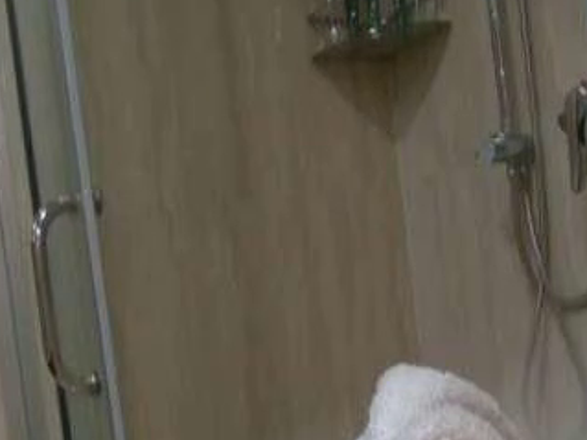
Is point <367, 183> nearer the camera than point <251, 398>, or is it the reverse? point <251, 398>
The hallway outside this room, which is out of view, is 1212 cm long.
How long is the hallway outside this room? The hallway is 1212 cm long.
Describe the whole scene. This is a shower area with brownish, streaky wall panels and a glass door with a shiny metal handle on the left. A corner shelf near the top holds several small items, and a metal rail and hose hang on the right. A pale, fluffy cloth pokes up at the bottom.
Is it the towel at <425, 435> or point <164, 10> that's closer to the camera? the towel at <425, 435>
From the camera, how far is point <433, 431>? 0.17 m
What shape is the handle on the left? It is a long bar with bent ends, like a squared-off letter C.
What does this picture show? It shows the inside of a shower with brown walls, a metal door handle, a corner shelf and a shower hose, with a pale towel-like cloth at the bottom.
